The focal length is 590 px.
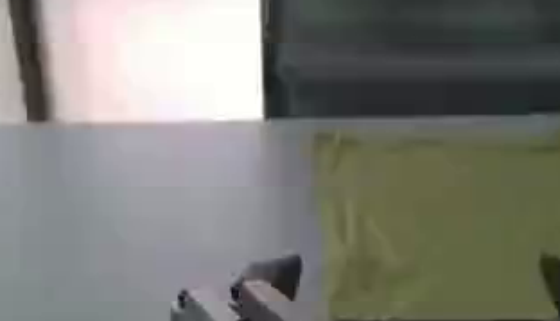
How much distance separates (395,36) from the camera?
1400mm

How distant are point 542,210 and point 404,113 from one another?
1145 mm

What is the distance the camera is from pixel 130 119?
74.21 inches

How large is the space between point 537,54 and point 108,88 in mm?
1234

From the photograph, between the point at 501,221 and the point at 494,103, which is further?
the point at 494,103

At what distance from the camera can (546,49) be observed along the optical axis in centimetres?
129.7

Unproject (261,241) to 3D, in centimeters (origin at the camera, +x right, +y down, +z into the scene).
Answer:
(-1.1, 5.8, 44.1)

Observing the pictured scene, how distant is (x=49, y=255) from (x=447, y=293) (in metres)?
0.27

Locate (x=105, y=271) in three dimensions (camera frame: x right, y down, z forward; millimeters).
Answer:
(-110, 71, 416)

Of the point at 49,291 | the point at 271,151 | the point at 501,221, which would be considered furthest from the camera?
the point at 271,151

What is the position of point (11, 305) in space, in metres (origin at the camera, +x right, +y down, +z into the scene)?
(-0.154, 0.085, 0.388)

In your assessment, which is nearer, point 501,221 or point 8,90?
point 501,221

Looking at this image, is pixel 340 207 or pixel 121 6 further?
pixel 121 6

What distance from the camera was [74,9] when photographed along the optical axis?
1.78m

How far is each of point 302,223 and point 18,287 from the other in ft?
0.61

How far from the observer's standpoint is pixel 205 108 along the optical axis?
1.85 metres

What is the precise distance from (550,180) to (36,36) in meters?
1.63

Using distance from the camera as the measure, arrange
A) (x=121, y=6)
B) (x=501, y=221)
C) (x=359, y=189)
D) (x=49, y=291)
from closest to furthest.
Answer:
(x=49, y=291)
(x=501, y=221)
(x=359, y=189)
(x=121, y=6)

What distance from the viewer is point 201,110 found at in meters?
1.85

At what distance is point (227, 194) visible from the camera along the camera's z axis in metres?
0.51

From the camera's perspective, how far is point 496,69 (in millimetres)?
1195

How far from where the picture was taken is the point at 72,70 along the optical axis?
184.4cm

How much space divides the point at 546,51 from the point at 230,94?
94.0 centimetres
